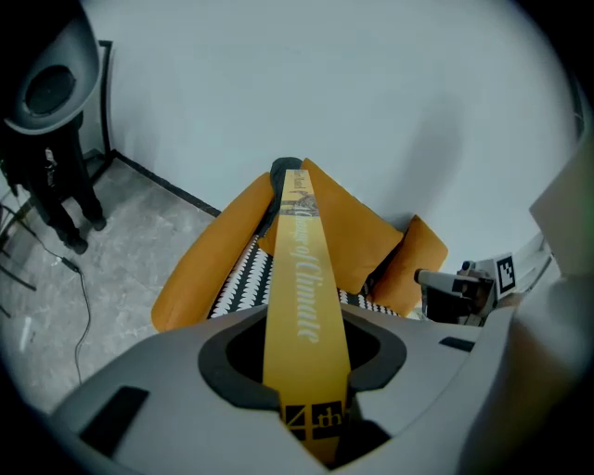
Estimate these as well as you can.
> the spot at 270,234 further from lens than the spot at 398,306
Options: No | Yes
No
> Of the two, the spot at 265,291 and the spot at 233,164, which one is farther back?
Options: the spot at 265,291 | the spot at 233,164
the spot at 233,164
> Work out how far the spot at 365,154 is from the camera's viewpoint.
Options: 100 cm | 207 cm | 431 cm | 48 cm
48 cm
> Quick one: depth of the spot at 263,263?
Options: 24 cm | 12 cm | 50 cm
50 cm
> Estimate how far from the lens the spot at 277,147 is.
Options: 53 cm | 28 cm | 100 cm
53 cm
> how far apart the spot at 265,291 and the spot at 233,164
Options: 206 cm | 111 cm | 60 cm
60 cm
